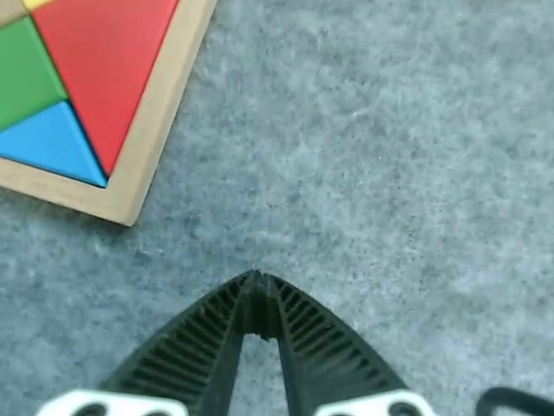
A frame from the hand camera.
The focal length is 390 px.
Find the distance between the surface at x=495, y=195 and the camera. 140 millimeters, roughly.
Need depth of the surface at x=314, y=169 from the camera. Roughly 140 millimeters from the viewpoint.
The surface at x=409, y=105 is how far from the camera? Depth: 144 millimeters.
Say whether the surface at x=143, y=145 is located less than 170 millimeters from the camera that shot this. yes
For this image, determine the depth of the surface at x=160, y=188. Around 139 millimeters.
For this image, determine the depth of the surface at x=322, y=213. About 138 millimeters from the camera.
